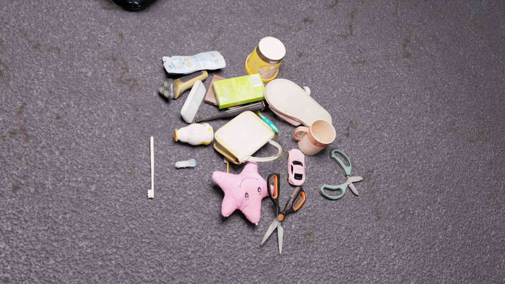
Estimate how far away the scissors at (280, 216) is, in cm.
103.7
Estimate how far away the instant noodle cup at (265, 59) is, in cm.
120.9
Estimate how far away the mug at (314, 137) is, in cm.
113.9
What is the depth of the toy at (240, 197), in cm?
101.7
